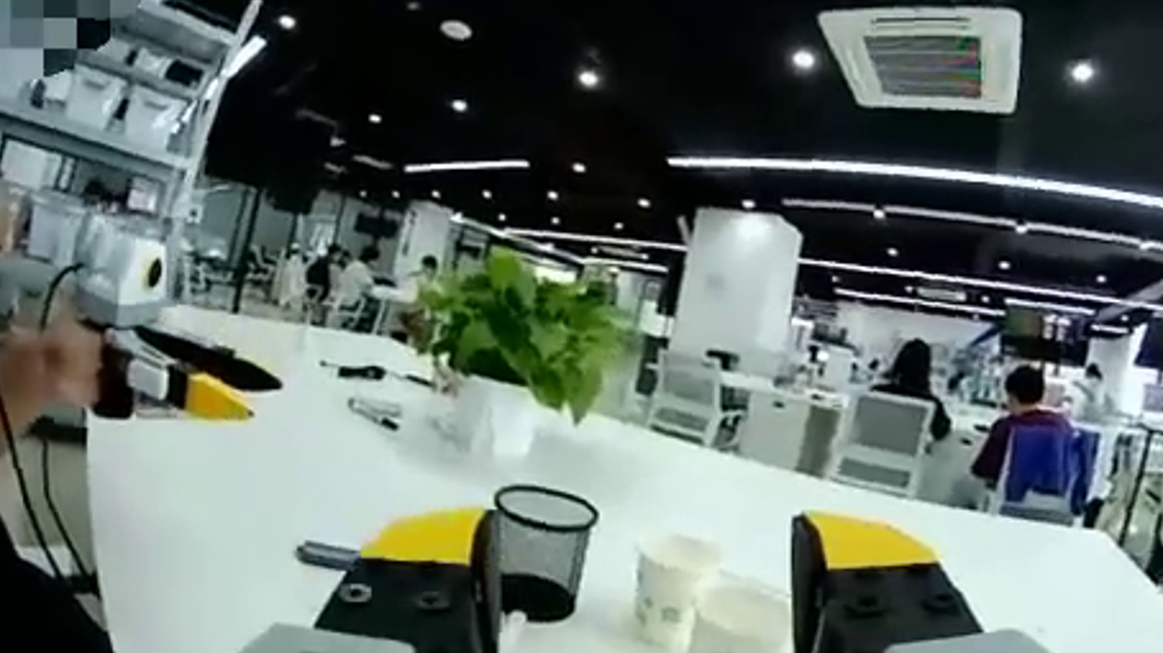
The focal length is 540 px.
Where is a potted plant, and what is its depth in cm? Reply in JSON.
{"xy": [521, 341], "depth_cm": 81.2}
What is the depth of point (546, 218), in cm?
511.7
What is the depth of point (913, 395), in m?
2.54
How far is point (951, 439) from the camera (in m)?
2.58
